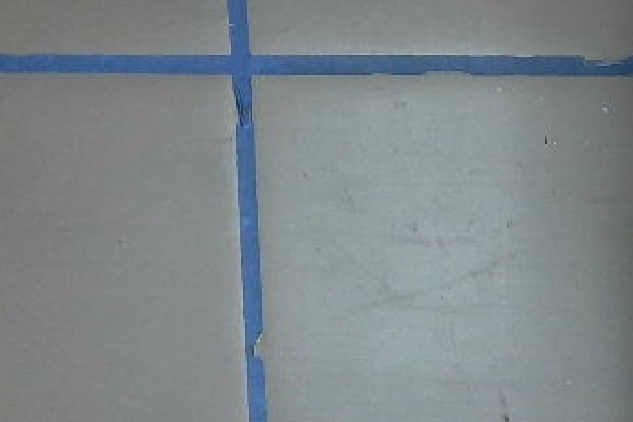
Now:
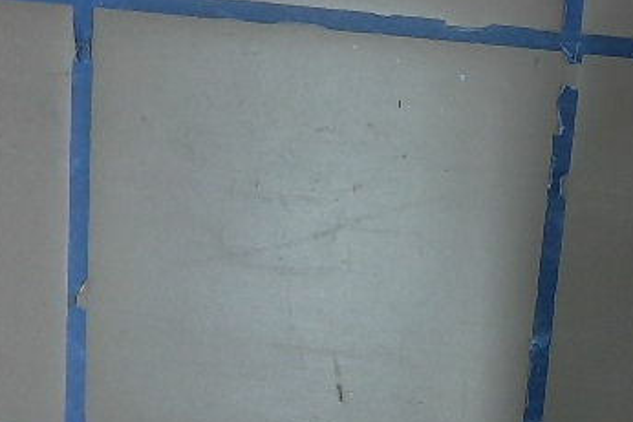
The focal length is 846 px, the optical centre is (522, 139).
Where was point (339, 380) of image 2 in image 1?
[505, 412]
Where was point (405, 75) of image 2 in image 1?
[549, 113]
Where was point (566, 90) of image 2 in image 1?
out of view
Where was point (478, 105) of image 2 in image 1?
[622, 135]
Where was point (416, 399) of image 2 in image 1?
out of view
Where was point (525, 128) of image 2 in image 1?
out of view
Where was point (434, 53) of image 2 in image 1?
[576, 89]
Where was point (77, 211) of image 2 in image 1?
[249, 267]
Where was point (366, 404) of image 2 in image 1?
out of view
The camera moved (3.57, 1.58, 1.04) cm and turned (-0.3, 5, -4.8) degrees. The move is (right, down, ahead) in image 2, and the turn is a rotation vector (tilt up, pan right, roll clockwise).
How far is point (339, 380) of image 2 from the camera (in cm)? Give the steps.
In image 1: (505, 412)
Lens distortion: small
With the camera's turn undone = (505, 412) rotated by (0.3, -5, 4.8) degrees = (408, 403)
Parallax in x = 408 - 339 = 69 px
Pixels from centre = 408 - 522 = -114 px
Depth = (focal length * move right - pixels from centre * move ahead) / parallax = (846 * 3.57 - (-114) * 1.04) / 69 = (3020.22 - (-118.56)) / 69 = 3138.78 / 69 = 45.5 cm
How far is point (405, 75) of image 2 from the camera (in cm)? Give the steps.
In image 1: (549, 113)
Lens distortion: small
With the camera's turn undone = (549, 113) rotated by (0.3, -5, 4.8) degrees = (477, 108)
Parallax in x = 477 - 405 = 72 px
Pixels from centre = 477 - 522 = -45 px
Depth = (focal length * move right - pixels from centre * move ahead) / parallax = (846 * 3.57 - (-45) * 1.04) / 72 = (3020.22 - (-46.8)) / 72 = 3067.02 / 72 = 42.6 cm
